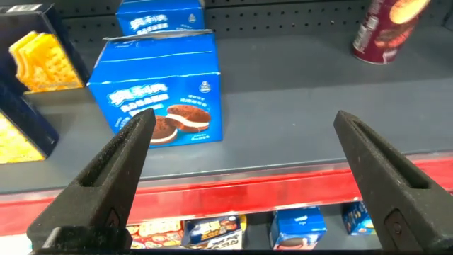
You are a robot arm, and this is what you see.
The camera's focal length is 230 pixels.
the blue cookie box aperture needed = 4.1in
